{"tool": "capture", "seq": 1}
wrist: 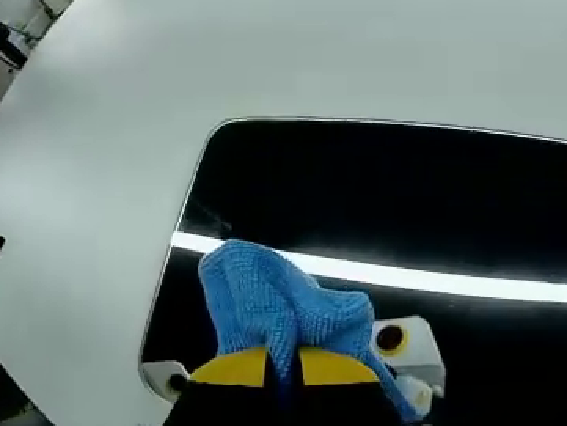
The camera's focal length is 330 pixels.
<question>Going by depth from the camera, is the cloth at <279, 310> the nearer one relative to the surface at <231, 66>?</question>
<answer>yes</answer>
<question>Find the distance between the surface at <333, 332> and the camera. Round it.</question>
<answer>11 centimeters</answer>
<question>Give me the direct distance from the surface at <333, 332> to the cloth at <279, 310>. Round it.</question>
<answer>2 centimeters</answer>
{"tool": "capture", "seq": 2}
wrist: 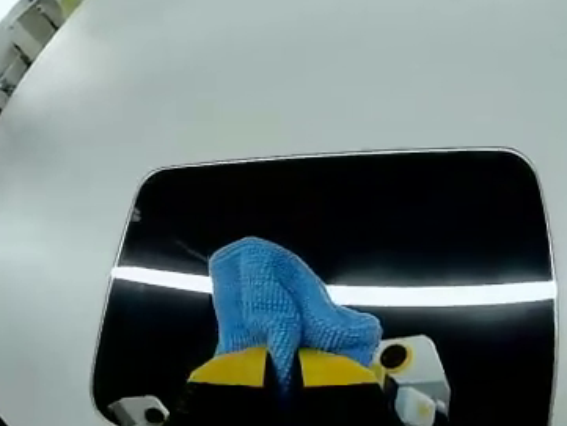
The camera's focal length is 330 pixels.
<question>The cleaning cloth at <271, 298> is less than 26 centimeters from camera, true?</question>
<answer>yes</answer>
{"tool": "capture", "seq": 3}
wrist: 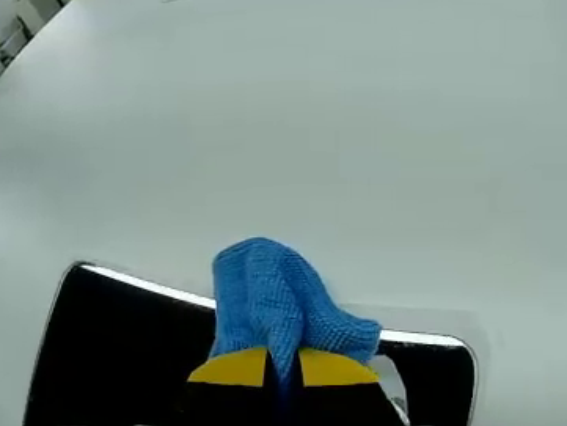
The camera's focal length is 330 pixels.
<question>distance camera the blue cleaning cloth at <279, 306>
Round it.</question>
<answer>11 centimeters</answer>
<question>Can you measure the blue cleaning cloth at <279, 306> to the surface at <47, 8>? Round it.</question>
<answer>472 centimeters</answer>
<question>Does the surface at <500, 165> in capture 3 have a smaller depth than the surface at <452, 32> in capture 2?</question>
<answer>yes</answer>
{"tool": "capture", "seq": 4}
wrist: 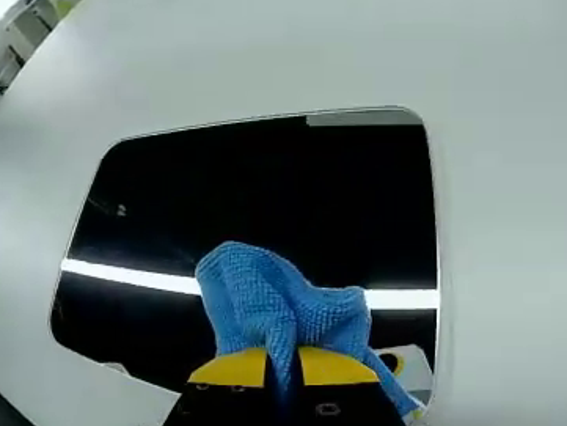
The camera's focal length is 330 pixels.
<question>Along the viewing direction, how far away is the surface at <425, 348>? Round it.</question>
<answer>12 centimeters</answer>
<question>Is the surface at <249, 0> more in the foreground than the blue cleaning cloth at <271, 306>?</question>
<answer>no</answer>
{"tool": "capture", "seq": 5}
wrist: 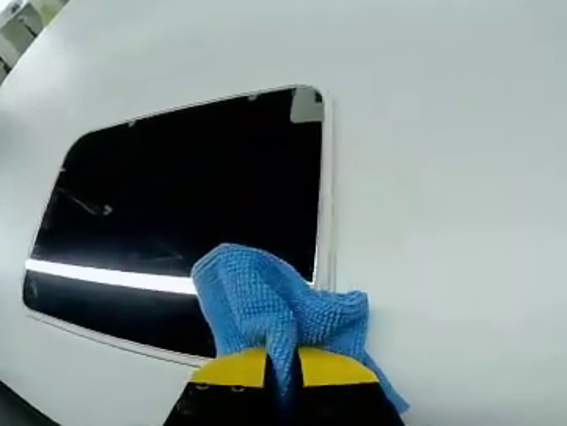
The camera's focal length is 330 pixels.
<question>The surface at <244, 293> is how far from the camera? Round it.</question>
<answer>11 centimeters</answer>
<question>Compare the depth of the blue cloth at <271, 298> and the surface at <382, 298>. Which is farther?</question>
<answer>the surface at <382, 298></answer>
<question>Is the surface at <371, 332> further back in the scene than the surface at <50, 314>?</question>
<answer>no</answer>
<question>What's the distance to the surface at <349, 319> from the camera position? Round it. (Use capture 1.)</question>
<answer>11 centimeters</answer>
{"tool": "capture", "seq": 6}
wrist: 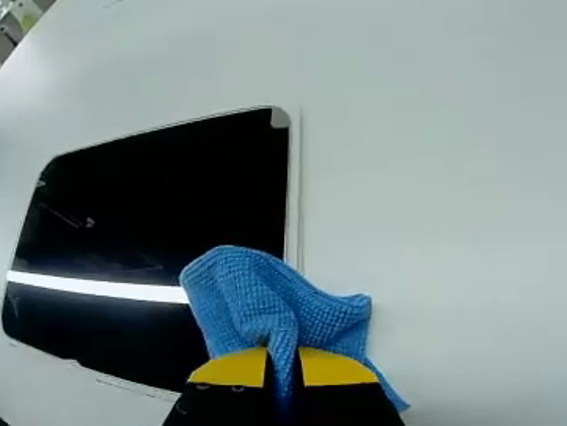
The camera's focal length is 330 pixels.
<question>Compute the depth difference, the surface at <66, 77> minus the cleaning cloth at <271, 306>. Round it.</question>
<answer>22 centimeters</answer>
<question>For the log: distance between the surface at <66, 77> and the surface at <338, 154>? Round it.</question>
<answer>37 centimeters</answer>
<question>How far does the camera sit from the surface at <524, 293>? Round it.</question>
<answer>12 centimeters</answer>
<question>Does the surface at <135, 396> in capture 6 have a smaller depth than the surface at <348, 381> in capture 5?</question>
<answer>no</answer>
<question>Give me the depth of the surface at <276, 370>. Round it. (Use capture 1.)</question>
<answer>9 centimeters</answer>
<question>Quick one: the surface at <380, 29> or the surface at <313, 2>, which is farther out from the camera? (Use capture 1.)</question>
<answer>the surface at <313, 2></answer>
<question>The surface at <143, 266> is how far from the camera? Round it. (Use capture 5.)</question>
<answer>17 centimeters</answer>
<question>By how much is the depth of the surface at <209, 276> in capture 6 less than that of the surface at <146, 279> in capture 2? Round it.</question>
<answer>5 centimeters</answer>
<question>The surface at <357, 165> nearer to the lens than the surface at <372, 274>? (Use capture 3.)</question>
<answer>no</answer>
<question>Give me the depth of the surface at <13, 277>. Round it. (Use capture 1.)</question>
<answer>23 centimeters</answer>
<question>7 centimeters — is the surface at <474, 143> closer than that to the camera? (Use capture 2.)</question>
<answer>no</answer>
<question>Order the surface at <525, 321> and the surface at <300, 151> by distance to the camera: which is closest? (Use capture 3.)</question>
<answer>the surface at <525, 321></answer>
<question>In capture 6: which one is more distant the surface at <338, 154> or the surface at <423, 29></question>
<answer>the surface at <423, 29></answer>
